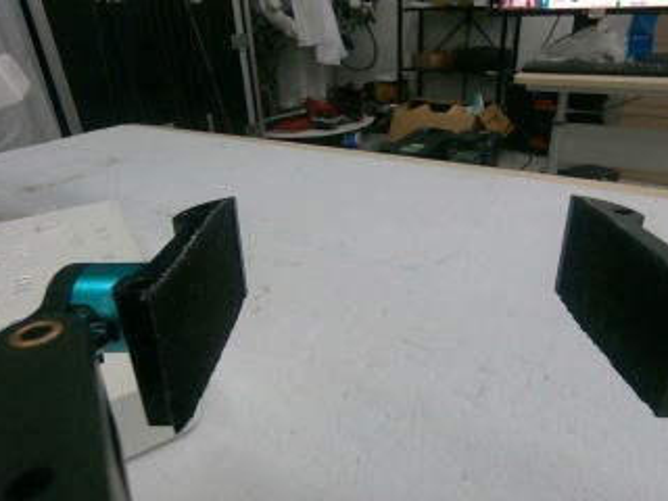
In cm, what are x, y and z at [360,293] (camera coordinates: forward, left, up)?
(26.2, -1.5, -2.5)

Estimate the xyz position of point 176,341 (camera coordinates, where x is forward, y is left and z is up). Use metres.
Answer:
(0.081, 0.027, -0.016)

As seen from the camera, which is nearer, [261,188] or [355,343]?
[355,343]

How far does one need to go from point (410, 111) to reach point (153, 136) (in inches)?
82.82

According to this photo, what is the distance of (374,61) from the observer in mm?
3281

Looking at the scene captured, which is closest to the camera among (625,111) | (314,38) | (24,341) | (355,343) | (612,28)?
(24,341)

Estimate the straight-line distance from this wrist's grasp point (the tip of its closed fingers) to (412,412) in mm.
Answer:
94

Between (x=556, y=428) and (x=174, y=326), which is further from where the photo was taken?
(x=556, y=428)

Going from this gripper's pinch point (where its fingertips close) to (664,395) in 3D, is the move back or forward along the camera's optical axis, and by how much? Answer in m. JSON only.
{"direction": "back", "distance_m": 0.037}

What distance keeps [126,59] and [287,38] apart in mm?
1036

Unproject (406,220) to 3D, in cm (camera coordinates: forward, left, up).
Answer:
(34.7, -5.6, 2.3)

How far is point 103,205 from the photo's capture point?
326 mm

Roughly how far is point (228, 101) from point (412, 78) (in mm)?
1447

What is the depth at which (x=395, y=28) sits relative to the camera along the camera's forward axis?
3.12 m

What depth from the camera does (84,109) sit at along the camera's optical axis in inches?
78.52

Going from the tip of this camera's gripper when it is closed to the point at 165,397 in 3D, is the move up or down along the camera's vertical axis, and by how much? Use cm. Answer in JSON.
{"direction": "down", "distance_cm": 1.8}

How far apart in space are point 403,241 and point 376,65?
3.27 metres

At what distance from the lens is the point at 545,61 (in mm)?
1344

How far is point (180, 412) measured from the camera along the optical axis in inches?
3.21

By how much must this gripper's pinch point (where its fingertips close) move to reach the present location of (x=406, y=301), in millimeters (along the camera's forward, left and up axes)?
(140, -24, -22)

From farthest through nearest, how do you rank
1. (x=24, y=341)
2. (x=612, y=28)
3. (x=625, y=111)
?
(x=625, y=111)
(x=612, y=28)
(x=24, y=341)

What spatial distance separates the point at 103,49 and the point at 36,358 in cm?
232.2

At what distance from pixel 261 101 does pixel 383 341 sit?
110.39 inches

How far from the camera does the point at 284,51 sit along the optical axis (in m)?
2.82

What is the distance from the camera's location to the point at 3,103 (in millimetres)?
341

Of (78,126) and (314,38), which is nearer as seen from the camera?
(78,126)

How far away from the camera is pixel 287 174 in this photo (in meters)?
0.46
